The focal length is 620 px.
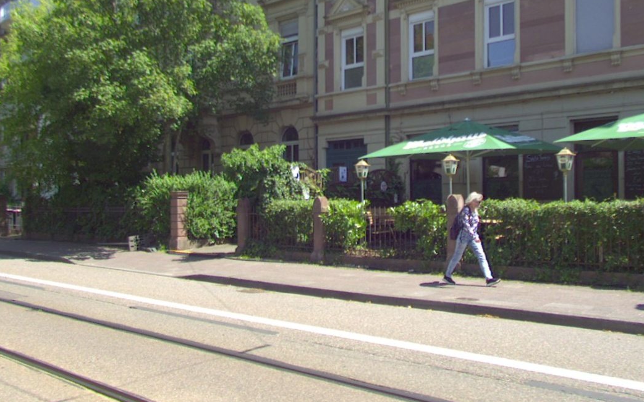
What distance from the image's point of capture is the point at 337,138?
850 inches

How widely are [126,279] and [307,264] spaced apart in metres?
3.60

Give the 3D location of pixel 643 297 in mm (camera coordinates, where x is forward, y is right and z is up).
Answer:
(8271, 4281, -1247)

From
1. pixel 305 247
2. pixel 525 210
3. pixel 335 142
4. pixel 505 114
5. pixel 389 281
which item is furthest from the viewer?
pixel 335 142

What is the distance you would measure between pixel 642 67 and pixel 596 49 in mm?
1216

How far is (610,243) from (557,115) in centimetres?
684

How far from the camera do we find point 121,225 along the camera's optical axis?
1965 centimetres

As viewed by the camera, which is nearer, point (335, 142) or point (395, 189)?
point (395, 189)

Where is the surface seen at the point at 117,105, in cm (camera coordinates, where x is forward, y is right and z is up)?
(1647, -551, 249)

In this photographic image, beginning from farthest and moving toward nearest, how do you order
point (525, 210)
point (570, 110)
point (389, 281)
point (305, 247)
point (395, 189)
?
point (395, 189)
point (570, 110)
point (305, 247)
point (525, 210)
point (389, 281)

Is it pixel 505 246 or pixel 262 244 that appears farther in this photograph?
pixel 262 244

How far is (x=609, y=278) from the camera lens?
9.85 meters

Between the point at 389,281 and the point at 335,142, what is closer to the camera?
the point at 389,281

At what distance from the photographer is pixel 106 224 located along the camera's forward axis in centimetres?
2027

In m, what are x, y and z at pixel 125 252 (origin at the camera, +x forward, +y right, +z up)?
(16.64, -5.30, -1.36)

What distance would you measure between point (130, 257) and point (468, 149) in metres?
9.00

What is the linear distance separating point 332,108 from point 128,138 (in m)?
6.82

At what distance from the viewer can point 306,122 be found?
2234 centimetres

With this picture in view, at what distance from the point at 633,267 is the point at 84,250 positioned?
13542 millimetres

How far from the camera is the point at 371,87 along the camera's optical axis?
2030 cm

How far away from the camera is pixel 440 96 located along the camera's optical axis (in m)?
18.5

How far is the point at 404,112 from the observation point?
19.6 m

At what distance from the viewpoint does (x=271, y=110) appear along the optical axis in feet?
77.0
